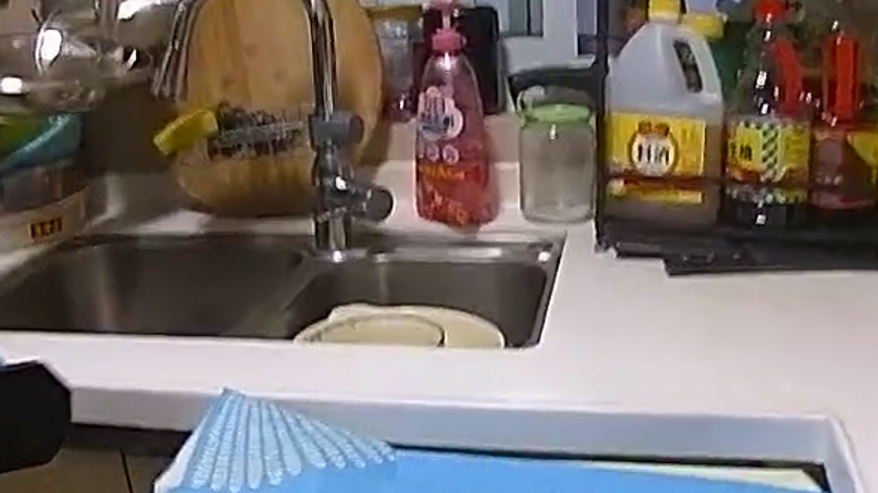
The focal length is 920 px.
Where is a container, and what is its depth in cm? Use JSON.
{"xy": [662, 81], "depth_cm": 96.3}
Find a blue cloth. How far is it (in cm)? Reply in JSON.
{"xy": [254, 484], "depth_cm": 64.1}
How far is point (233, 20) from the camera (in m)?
1.098
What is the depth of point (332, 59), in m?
1.030
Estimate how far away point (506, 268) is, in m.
1.079
